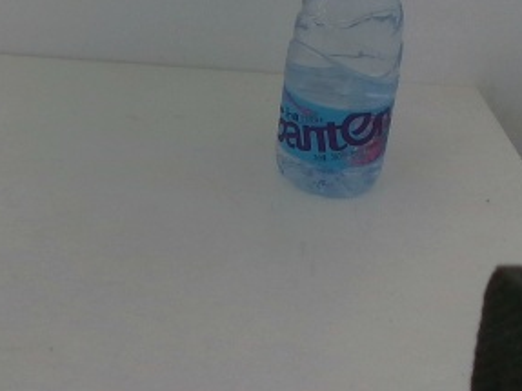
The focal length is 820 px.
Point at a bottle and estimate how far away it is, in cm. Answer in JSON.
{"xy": [342, 60], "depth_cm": 44.7}
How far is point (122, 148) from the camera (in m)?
0.53
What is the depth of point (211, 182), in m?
0.50
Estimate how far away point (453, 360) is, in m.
0.38
